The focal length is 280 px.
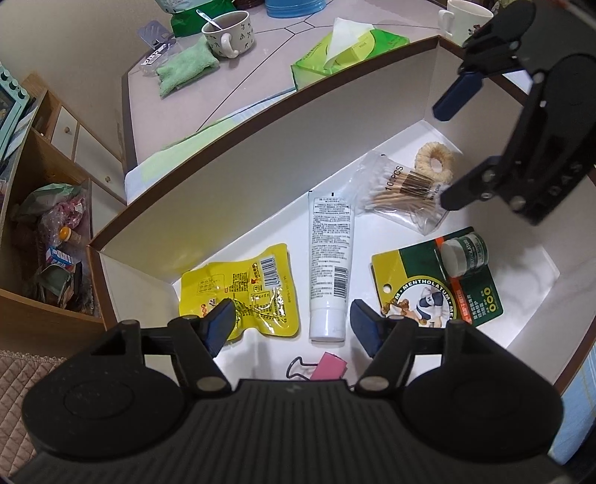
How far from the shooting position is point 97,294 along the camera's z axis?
142 millimetres

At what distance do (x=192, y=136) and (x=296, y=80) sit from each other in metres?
0.16

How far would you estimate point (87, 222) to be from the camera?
0.75 meters

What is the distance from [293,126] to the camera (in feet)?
0.62

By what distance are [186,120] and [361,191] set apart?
28.2 centimetres

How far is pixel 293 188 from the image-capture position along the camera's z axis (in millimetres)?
253

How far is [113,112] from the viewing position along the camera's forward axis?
0.96 m

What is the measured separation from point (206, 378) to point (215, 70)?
1.594 ft

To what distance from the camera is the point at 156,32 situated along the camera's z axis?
45.4cm

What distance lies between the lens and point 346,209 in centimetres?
25.0

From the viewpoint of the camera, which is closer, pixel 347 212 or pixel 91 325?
pixel 347 212

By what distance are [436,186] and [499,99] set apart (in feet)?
0.34

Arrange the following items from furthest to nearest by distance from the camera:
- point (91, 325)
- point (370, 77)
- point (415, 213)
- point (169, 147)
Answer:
point (91, 325), point (169, 147), point (415, 213), point (370, 77)

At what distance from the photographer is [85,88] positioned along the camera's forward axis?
0.79 meters

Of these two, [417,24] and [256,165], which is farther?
[417,24]

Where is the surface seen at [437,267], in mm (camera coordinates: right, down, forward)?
(126, 26, 218)

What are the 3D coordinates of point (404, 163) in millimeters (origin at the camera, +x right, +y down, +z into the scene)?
(115, -77, 263)
